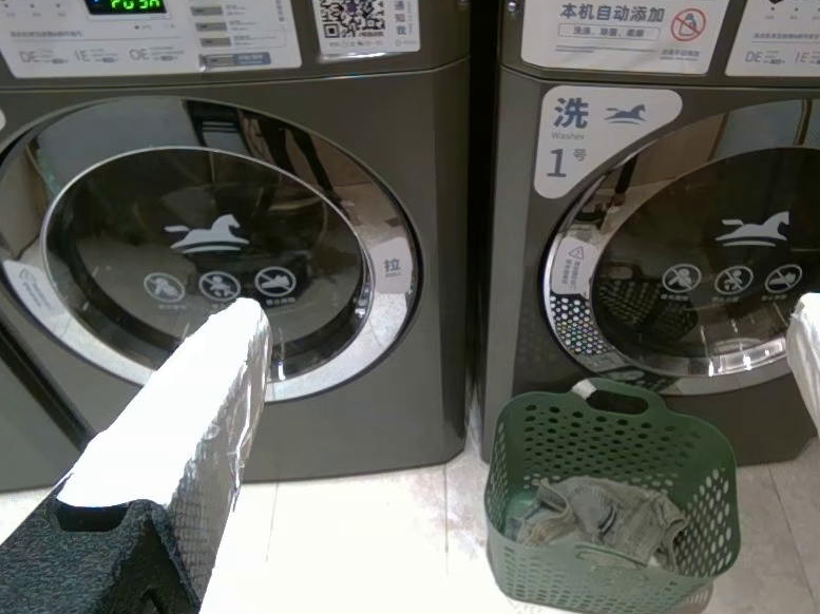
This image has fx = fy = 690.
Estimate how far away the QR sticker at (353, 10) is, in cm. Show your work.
True size ≈ 9.8 cm
Edges: (314, 11), (416, 9)
Size in pixels = √((416 − 314)² + (11 − 9)²) = 102 px
Depth = focal length × true size ÷ size in pixels = 690 × 9.8 ÷ 102 = 66.3 cm
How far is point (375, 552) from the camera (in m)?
1.288
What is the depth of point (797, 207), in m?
0.885
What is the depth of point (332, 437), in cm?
125.4
